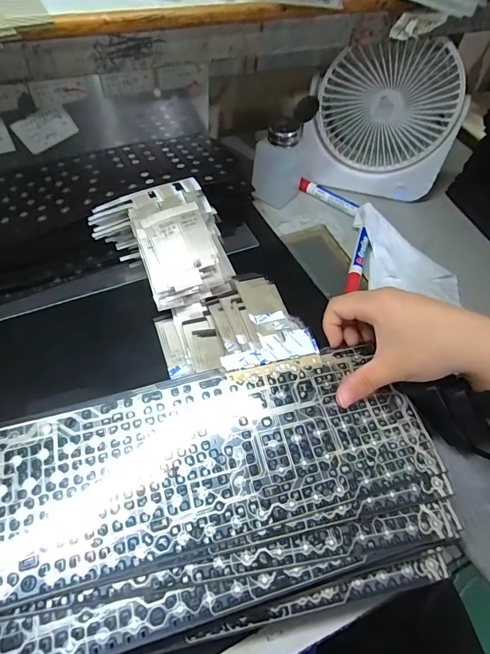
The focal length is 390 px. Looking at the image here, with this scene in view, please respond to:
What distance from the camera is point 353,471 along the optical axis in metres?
0.303

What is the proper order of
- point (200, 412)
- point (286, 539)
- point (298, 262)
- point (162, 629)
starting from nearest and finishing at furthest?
point (162, 629), point (286, 539), point (200, 412), point (298, 262)

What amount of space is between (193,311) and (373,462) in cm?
21.9

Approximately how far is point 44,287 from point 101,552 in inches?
11.57

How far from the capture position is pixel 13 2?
0.248 metres

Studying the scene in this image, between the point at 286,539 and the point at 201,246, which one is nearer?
the point at 286,539

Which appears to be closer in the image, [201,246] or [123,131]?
[201,246]

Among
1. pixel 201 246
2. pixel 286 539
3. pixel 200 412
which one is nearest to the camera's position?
pixel 286 539

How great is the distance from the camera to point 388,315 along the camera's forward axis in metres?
0.317

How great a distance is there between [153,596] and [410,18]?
1.616ft

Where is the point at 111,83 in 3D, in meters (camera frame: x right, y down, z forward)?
(-0.149, -0.271, 0.439)

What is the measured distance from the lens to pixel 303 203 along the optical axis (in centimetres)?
56.2

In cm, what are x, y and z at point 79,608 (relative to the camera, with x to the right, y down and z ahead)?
(-10.5, 17.8, 24.9)

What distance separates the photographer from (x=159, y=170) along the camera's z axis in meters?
0.443

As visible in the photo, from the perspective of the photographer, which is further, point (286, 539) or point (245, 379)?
point (245, 379)

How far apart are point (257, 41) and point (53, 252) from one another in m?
0.285

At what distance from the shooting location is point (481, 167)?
0.519m

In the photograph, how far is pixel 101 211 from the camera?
1.315ft

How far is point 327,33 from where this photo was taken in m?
0.325

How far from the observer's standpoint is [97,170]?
45.1 centimetres

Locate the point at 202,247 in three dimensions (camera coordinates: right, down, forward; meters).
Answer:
(-0.042, -0.079, 0.394)

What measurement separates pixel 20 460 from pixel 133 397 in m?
0.092

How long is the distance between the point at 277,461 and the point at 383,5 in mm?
376
